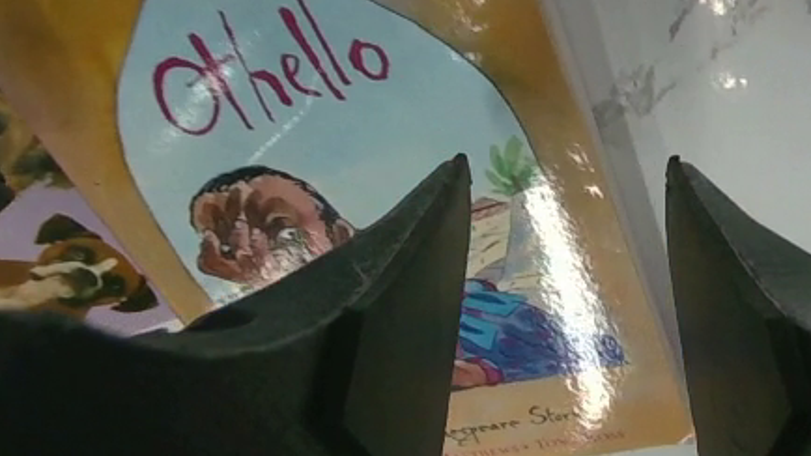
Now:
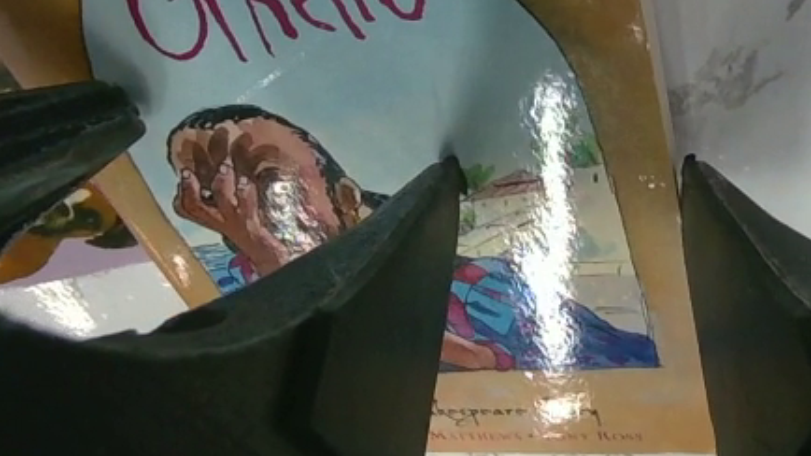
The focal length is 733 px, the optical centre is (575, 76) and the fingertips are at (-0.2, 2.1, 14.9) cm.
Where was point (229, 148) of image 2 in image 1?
[242, 205]
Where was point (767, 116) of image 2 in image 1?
[671, 119]
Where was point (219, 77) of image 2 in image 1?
[231, 145]
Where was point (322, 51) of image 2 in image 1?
[312, 113]
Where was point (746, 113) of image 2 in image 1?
[655, 118]
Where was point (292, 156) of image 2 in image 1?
[295, 205]
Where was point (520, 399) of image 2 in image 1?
[512, 411]
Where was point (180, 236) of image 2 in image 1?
[203, 291]
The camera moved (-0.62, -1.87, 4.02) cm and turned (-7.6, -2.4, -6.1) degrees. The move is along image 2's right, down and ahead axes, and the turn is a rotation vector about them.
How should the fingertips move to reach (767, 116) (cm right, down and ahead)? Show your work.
In image 1: (671, 119)
Lens distortion: small
Corrected for the turn = (671, 119) rotated by (7.6, 2.4, 6.1) degrees = (702, 33)
Shift in y = 33 − 116 = -83 px
Pixels from centre = 33 − 76 = -43 px
Depth = (focal length × move down − pixels from centre × move ahead) ÷ shift = (733 × (-1.87) − (-43) × 4.02) ÷ (-83) = (-1370.71 − (-172.86)) ÷ (-83) = -1197.85 ÷ (-83) = 14.4 cm
Right of the camera = (x − centre x) × depth ÷ focal length = (767 − 575) × 14.4 ÷ 733 = 3.8 cm
Down from the camera = (y − centre y) × depth ÷ focal length = (116 − 76) × 14.4 ÷ 733 = 0.8 cm
From the fingertips = (right, down, depth) − fingertips = (3.8, 0.8, 14.4) − (-0.2, 2.1, 14.9) = (4.0, -1.3, -0.5) cm
Between the fingers? maybe
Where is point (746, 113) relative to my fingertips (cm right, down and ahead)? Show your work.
In image 1: (655, 118)
Lens distortion: small
Corrected for the turn = (655, 118) rotated by (7.6, 2.4, 6.1) degrees = (686, 31)
Shift in y = 31 − 113 = -82 px
Pixels from centre = 31 − 76 = -45 px
Depth = (focal length × move down − pixels from centre × move ahead) ÷ shift = (733 × (-1.87) − (-45) × 4.02) ÷ (-82) = (-1370.71 − (-180.9)) ÷ (-82) = -1189.81 ÷ (-82) = 14.5 cm
Right of the camera = (x − centre x) × depth ÷ focal length = (746 − 575) × 14.5 ÷ 733 = 3.4 cm
Down from the camera = (y − centre y) × depth ÷ focal length = (113 − 76) × 14.5 ÷ 733 = 0.7 cm
From the fingertips = (right, down, depth) − fingertips = (3.4, 0.7, 14.5) − (-0.2, 2.1, 14.9) = (3.6, -1.4, -0.4) cm
Between the fingers? maybe
